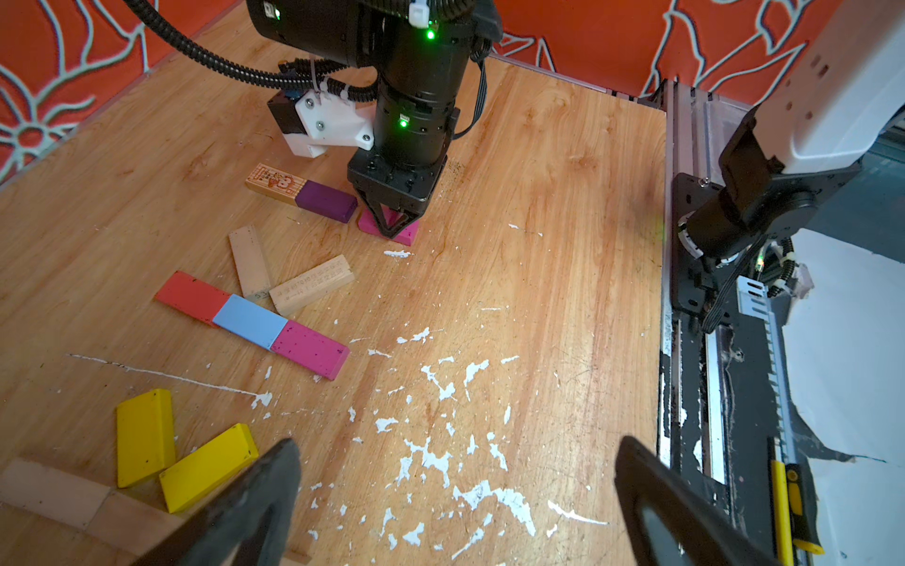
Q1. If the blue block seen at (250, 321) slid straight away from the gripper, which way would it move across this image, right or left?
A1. Left.

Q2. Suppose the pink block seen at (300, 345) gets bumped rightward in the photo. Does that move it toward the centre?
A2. Yes.

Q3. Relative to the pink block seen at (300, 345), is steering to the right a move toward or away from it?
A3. Away from.

